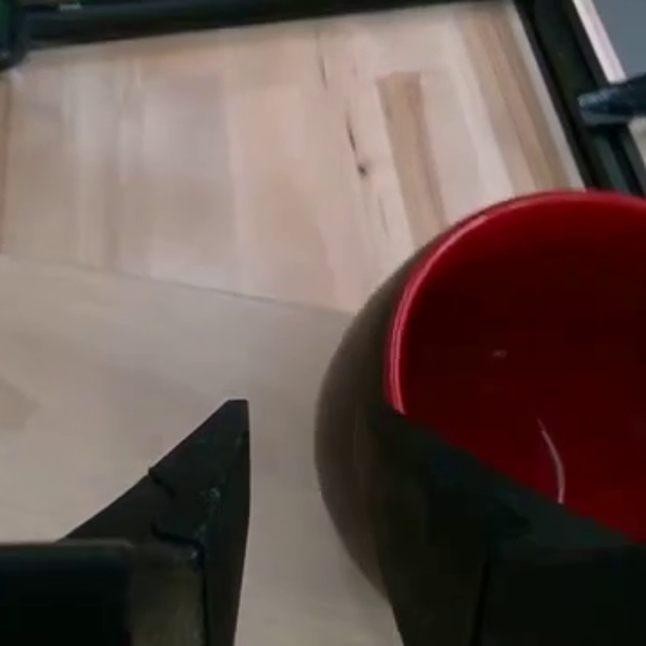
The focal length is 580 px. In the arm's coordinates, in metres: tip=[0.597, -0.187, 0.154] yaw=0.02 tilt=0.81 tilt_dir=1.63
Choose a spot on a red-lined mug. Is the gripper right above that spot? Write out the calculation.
Red-lined mug: at (585, 338)
Going straight down, the gripper lands at: (303, 507)
Error right in the picture: about 0.072 m
Error up in the picture: about 0.032 m
Picture right, in the arm's axes = (cos(yaw), sin(yaw)) = (cos(0.02), sin(0.02)) = (1.000, 0.020)
Picture up, in the arm's axes = (-sin(yaw), cos(yaw)) = (-0.020, 1.000)
Move = error right * picture right + error up * picture up = 0.072 * (1.000, 0.020) + 0.032 * (-0.020, 1.000) = (0.071, 0.033) m
Goal = tip + move = (0.597, -0.187) + (0.071, 0.033) = (0.668, -0.154) m
Distance to move = sqrt(0.071^2 + 0.033^2) = 0.078 m
Lined up (within 0.02 m)? 0.078 >= 0.02, so no
